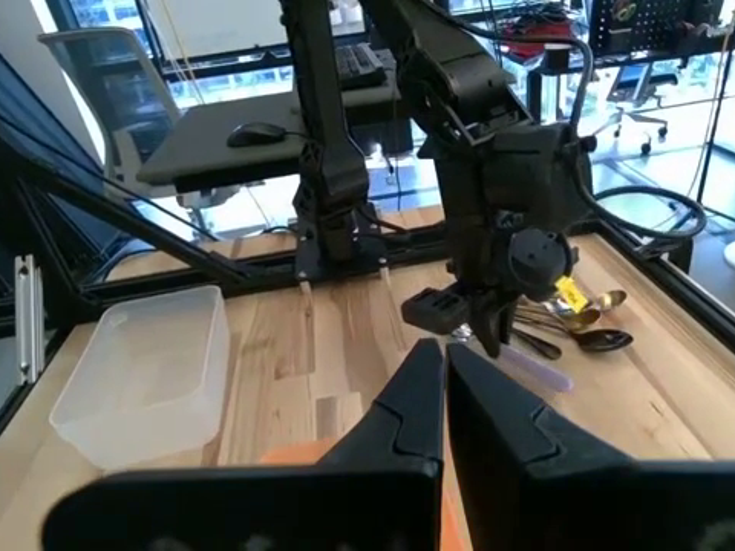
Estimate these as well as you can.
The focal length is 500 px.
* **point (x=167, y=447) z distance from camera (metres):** 0.45
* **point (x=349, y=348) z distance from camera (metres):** 0.55
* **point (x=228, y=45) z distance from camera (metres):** 2.86
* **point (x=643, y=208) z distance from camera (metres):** 2.46
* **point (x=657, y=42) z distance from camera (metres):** 1.97
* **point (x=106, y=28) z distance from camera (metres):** 1.81
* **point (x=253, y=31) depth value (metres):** 2.83
